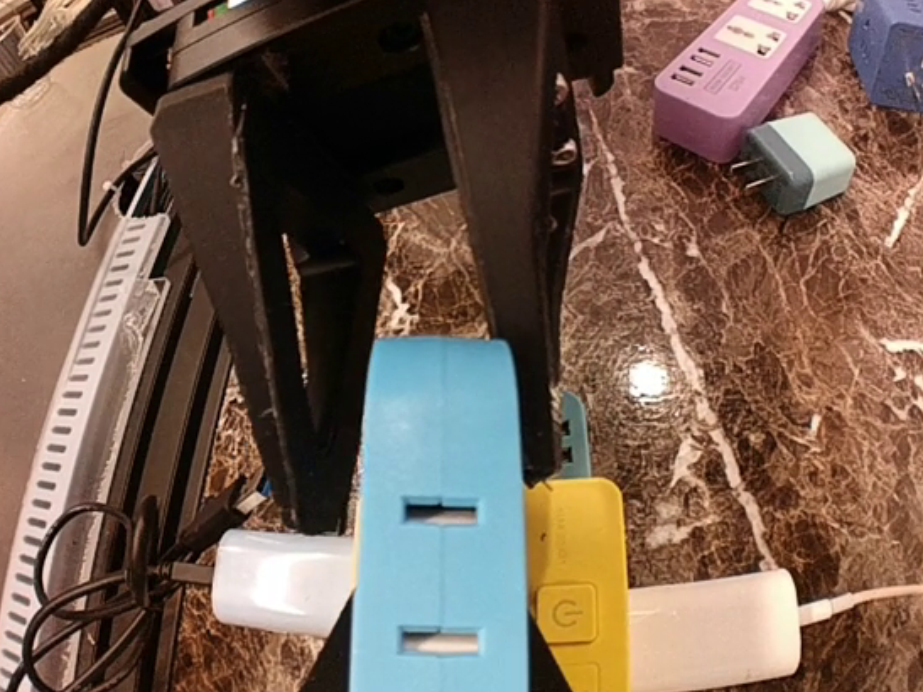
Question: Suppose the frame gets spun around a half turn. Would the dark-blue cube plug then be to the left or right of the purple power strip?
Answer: left

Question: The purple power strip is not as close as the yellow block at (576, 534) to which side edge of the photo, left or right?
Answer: left

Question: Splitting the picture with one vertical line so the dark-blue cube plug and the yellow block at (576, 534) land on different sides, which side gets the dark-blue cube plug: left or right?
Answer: right

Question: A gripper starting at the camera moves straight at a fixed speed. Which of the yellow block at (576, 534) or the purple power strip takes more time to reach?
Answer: the purple power strip

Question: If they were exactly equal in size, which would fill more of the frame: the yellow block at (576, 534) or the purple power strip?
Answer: the yellow block

